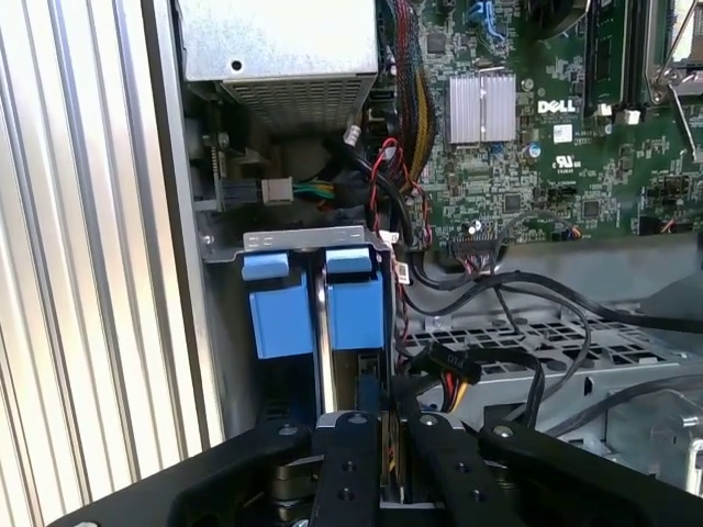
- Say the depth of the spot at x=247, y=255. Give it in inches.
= 6.3
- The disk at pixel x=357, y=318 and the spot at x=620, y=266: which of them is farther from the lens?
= spot at x=620, y=266
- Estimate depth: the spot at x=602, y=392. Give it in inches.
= 9.5
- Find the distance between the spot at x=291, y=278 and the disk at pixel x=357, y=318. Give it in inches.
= 1.2
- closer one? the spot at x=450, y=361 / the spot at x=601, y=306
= spot at x=450, y=361
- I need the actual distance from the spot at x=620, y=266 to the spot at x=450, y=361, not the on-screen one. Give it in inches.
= 9.1
